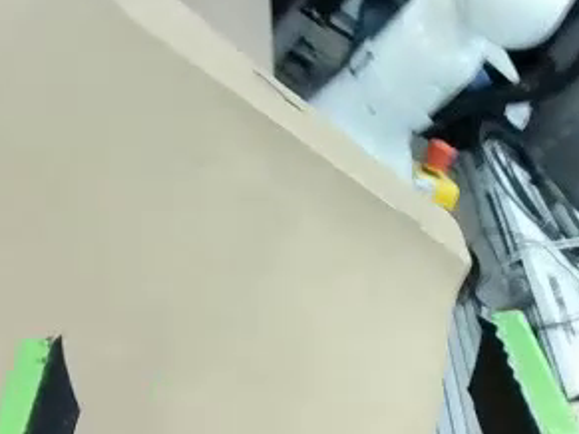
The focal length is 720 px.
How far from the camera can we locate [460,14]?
29.67 inches

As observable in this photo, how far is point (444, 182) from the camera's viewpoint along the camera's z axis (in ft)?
3.210

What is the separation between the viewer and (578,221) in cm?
116.6

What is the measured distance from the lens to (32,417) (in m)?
0.111

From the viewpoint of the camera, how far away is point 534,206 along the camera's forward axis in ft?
3.658

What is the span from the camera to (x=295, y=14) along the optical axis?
1899 millimetres

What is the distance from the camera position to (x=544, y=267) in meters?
0.985
